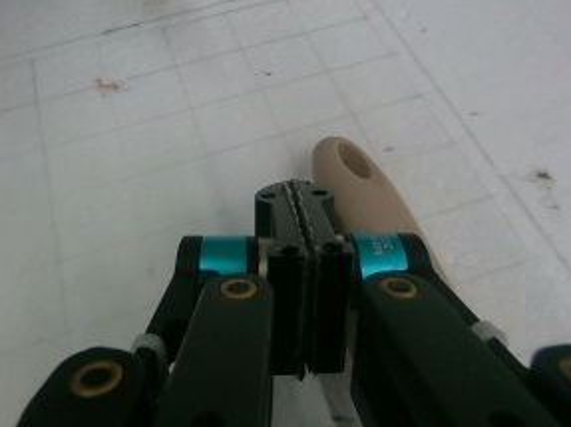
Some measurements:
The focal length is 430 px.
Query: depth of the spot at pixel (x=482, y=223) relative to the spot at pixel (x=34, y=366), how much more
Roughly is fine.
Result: approximately 23 millimetres
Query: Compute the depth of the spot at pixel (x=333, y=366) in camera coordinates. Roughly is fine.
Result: approximately 79 millimetres
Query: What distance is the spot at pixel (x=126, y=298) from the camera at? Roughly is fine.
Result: approximately 108 millimetres
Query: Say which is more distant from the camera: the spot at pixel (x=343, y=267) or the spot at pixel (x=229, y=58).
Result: the spot at pixel (x=229, y=58)
